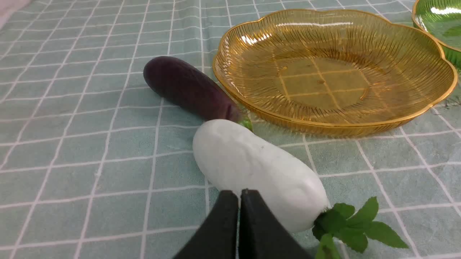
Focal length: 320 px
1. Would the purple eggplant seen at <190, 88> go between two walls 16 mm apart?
no
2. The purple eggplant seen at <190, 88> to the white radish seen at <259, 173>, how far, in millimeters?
about 138 mm
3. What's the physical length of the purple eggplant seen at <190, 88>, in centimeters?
about 13.3 cm
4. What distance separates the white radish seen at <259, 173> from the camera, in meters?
about 0.215 m
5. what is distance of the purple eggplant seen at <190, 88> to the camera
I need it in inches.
about 12.5 in
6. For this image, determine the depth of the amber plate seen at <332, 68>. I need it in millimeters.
about 403 mm
